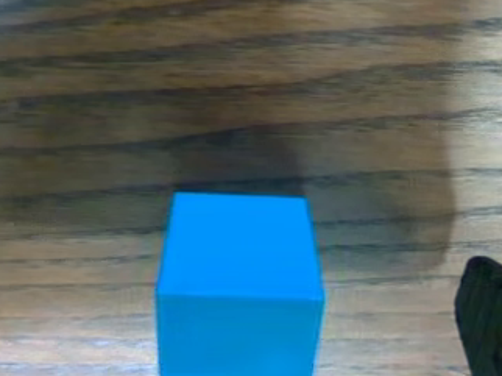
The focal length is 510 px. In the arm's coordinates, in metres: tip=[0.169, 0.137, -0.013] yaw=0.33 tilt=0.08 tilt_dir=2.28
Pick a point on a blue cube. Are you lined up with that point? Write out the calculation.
Blue cube: at (240, 284)
Going straight down, the gripper lands at: (212, 282)
Gap right in the picture ≈ 0.005 m
Gap up in the picture ≈ 0.015 m
Picture right, in the arm's axes = (cos(yaw), sin(yaw)) = (cos(0.33), sin(0.33)) = (0.946, 0.324)
Picture up, in the arm's axes = (-sin(yaw), cos(yaw)) = (-0.324, 0.946)
Move = gap right × picture right + gap up × picture up = 0.005 × (0.946, 0.324) + 0.015 × (-0.324, 0.946) = (0.000, 0.016) m
Target = tip + move = (0.169, 0.137) + (0.000, 0.016) = (0.169, 0.153) m
Length of the move = √(0.000² + 0.016²) = 0.016 m
Lined up (within 0.02 m)? 0.016 < 0.02, so yes
